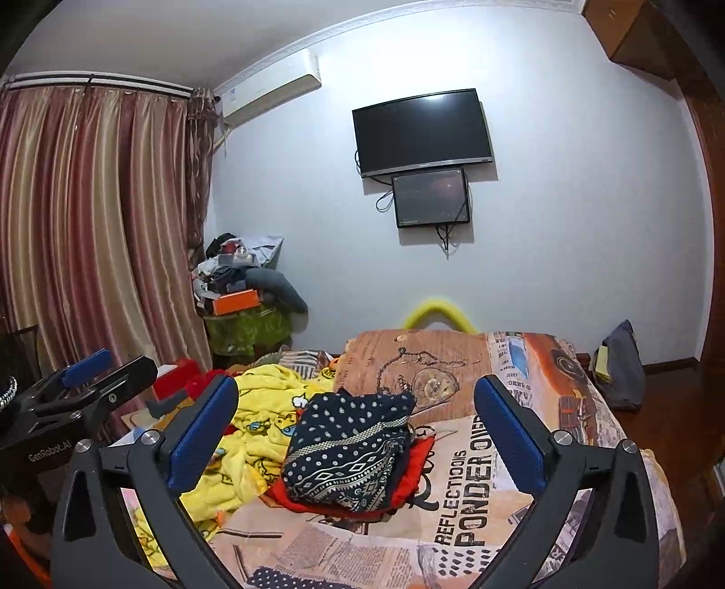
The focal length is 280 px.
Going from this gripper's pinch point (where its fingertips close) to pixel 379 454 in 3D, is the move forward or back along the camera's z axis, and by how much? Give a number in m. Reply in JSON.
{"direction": "forward", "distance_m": 0.277}

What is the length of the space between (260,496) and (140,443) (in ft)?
1.584

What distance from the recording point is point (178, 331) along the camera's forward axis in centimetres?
154.6

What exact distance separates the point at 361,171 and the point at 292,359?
1054 millimetres

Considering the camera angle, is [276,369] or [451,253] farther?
[451,253]

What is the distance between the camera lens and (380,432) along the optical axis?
45.8 centimetres

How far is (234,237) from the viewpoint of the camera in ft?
6.380

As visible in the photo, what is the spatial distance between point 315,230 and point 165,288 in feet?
3.465

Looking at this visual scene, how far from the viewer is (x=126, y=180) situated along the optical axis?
4.035ft

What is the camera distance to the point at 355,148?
1.483 m

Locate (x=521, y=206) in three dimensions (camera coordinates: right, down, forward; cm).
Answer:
(87.0, -47.8, 120.6)

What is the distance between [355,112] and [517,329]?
1.541 m

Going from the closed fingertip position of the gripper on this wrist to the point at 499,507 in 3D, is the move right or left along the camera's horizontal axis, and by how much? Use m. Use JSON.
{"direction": "right", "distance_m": 0.211}

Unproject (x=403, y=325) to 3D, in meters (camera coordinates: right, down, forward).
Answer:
(0.289, 0.162, 1.621)

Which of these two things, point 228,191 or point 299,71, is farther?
point 228,191

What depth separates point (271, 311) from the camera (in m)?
1.743

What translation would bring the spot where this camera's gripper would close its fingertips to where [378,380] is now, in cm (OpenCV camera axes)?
(6.3, 17.6, 57.2)

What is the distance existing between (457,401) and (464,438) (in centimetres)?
14.6

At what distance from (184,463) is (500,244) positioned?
5.002ft

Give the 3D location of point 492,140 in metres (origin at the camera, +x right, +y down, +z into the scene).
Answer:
(0.734, -0.833, 1.171)

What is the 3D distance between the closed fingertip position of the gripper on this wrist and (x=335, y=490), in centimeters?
31.9

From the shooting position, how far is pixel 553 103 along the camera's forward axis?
0.946 meters

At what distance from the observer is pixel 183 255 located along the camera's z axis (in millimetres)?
1656

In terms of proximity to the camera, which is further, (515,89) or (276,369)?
(515,89)

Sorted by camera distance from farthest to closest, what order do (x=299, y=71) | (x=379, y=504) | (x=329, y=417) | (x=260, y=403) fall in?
(x=299, y=71) → (x=260, y=403) → (x=329, y=417) → (x=379, y=504)

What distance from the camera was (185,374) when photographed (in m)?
1.020

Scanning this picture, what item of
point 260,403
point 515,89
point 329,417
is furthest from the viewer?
point 515,89
